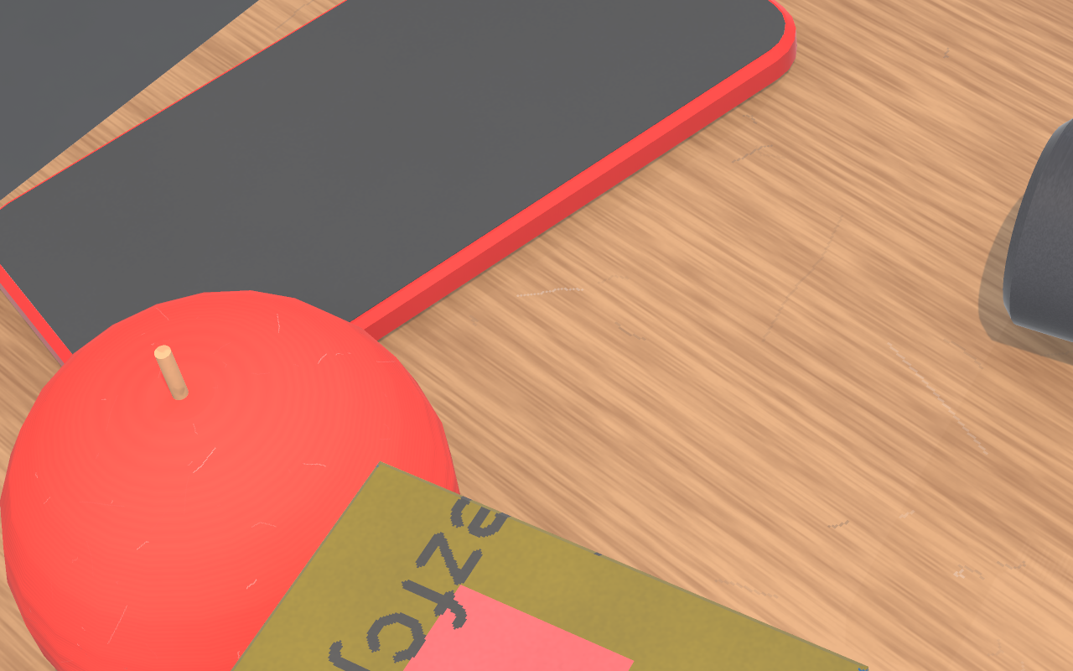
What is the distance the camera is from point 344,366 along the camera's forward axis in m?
0.353

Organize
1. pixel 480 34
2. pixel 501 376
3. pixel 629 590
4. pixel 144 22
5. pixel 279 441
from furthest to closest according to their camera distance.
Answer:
1. pixel 144 22
2. pixel 480 34
3. pixel 501 376
4. pixel 279 441
5. pixel 629 590

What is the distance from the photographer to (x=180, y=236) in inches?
17.49

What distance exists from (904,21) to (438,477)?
162mm

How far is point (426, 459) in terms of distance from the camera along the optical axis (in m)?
0.357

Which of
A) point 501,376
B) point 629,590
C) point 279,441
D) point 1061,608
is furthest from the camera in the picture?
point 501,376

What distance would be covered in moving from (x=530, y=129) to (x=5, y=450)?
11.6 cm

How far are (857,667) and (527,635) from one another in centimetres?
4.2

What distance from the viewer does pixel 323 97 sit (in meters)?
0.462

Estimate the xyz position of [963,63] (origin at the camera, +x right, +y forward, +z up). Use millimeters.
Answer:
(84, 456, 53)

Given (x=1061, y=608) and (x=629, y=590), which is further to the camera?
(x=1061, y=608)

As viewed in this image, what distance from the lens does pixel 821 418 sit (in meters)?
0.409

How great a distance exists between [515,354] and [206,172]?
75 mm

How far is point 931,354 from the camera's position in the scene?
414 mm

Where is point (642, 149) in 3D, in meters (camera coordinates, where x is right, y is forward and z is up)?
(0.020, 0.445, 0.036)

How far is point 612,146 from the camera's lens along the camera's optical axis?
44.4 centimetres

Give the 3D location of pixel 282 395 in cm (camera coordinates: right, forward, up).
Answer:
(-3.8, 34.5, -0.9)

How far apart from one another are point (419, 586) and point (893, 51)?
0.200 m

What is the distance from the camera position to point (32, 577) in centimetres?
34.9

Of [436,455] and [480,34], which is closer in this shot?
[436,455]

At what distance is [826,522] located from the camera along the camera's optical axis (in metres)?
0.395

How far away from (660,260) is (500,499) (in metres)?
0.059

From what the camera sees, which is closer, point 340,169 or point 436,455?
point 436,455
